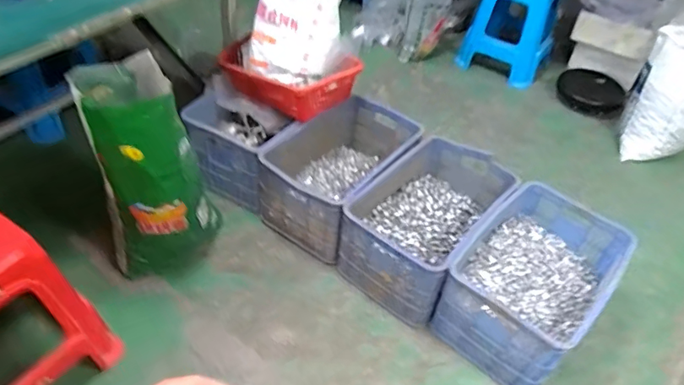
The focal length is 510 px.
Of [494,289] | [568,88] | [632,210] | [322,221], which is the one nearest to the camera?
[494,289]

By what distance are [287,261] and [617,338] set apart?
41.93 inches

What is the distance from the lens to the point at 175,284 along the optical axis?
5.130ft

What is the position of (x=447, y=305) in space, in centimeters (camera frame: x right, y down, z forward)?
(30.3, 32.3, 144.7)

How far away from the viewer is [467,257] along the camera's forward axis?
1.493m

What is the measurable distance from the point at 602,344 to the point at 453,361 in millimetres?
470

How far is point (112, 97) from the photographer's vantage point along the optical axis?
1423 millimetres

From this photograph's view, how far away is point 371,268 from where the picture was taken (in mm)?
1573

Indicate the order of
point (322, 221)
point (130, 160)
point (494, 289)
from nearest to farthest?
point (130, 160) < point (494, 289) < point (322, 221)

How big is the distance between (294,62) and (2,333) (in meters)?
1.183

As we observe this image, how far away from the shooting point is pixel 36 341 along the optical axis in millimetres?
1292

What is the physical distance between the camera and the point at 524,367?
4.353 feet

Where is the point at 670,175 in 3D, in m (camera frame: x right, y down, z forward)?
(1.403, -0.074, 2.163)

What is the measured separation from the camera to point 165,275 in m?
1.597

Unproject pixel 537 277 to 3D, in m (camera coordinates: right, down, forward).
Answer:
(0.581, 0.252, 1.502)

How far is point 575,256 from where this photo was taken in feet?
5.386

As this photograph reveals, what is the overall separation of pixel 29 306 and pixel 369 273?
91.9 cm

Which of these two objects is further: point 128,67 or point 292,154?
point 292,154

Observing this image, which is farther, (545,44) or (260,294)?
(545,44)

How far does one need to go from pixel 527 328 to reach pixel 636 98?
1.425m

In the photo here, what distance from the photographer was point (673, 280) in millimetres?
1740

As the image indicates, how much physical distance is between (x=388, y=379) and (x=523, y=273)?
507 mm

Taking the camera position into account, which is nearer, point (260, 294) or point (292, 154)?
point (260, 294)
